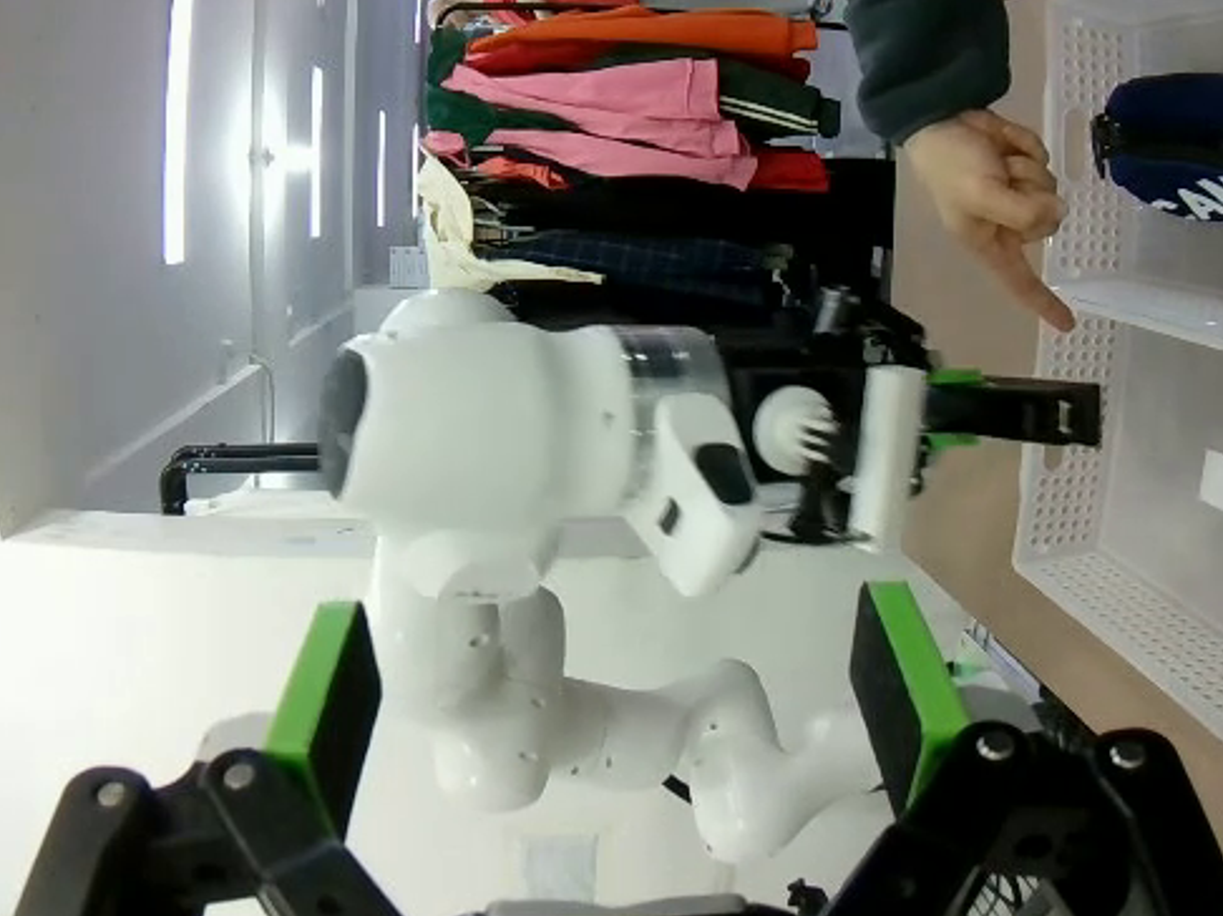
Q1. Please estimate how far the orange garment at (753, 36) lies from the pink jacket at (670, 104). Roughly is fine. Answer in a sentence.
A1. The direct distance between the orange garment at (753, 36) and the pink jacket at (670, 104) works out to 0.27m.

